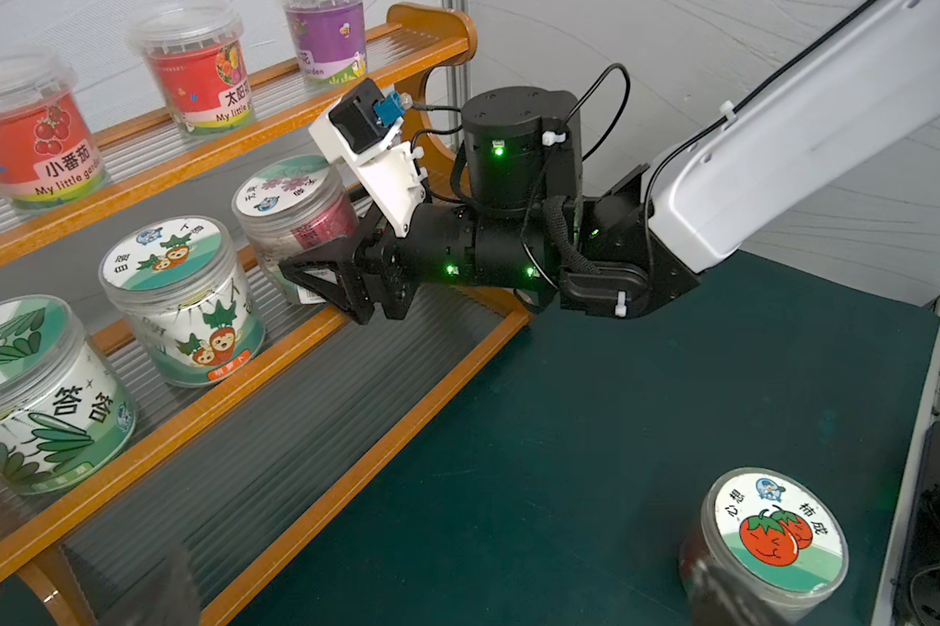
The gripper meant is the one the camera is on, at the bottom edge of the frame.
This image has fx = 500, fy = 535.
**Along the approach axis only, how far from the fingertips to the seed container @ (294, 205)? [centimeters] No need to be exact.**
28

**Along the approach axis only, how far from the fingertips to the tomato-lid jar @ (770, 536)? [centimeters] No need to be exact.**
17

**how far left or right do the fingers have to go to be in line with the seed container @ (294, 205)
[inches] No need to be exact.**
left: 4

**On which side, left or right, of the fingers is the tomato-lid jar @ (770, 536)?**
right

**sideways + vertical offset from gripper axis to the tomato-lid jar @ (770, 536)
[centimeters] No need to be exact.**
right: 21 / down: 18

